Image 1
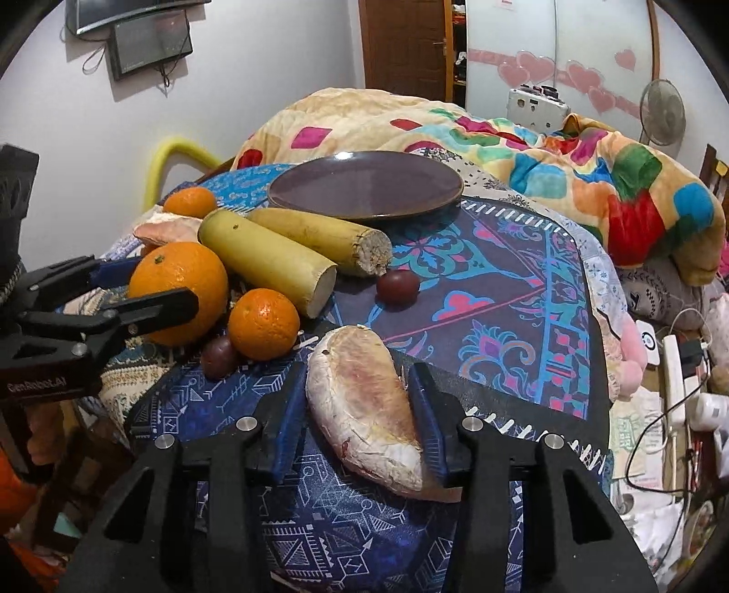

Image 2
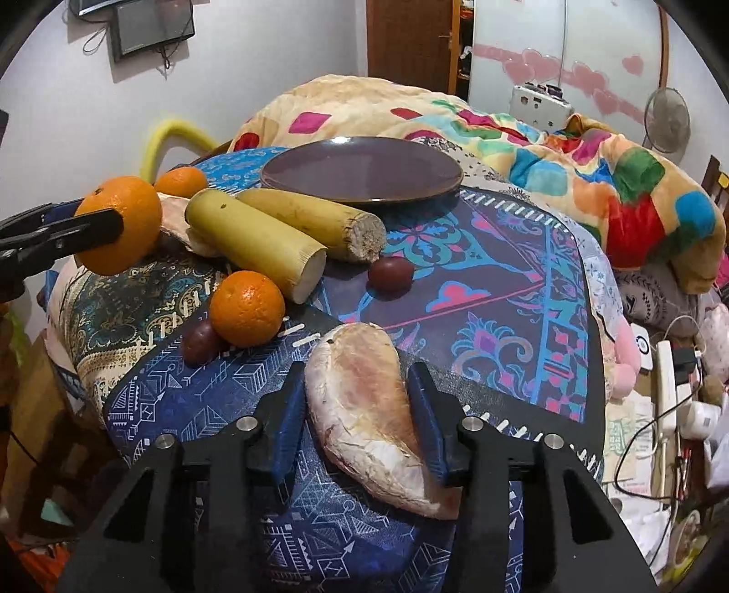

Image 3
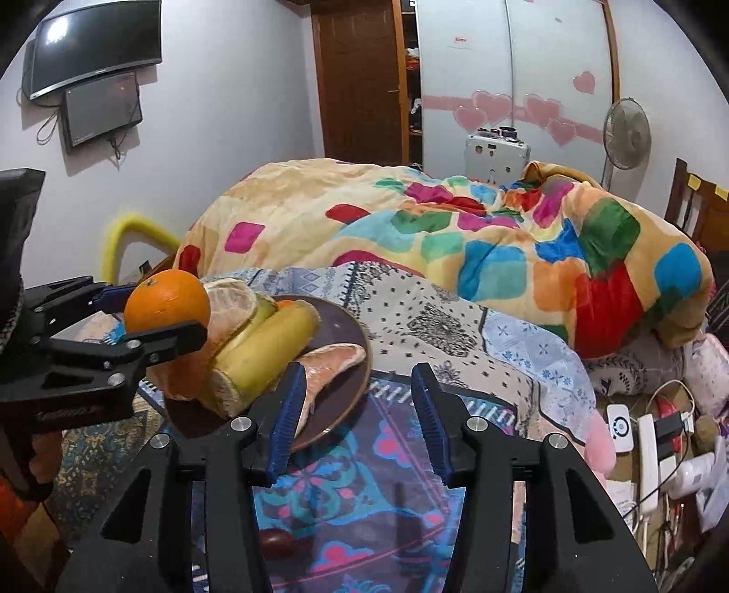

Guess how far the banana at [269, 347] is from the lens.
roughly 192mm
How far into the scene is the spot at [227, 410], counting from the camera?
roughly 166mm
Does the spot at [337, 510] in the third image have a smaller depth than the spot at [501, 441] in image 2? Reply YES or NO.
NO
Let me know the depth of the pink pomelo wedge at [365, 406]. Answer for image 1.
roughly 99mm
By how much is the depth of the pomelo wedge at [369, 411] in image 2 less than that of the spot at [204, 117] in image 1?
957mm
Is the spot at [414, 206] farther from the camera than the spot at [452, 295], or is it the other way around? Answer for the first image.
the spot at [414, 206]
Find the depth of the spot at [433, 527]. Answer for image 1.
roughly 81mm
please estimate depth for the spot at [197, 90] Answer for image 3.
roughly 1067mm
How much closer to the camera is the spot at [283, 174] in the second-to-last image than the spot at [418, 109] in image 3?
1305mm
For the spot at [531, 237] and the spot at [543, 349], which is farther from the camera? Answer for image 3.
the spot at [531, 237]
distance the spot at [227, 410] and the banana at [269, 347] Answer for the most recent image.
roughly 55mm
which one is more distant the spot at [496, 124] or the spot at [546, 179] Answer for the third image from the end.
the spot at [496, 124]
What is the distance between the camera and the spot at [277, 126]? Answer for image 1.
roughly 654mm
